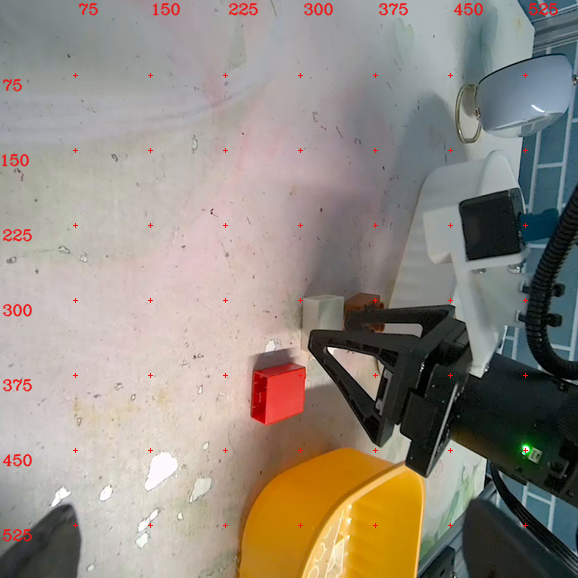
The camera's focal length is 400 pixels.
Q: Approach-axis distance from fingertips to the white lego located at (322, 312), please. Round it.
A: 0.20 m.
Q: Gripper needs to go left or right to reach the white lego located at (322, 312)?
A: For the white lego located at (322, 312), it's right.
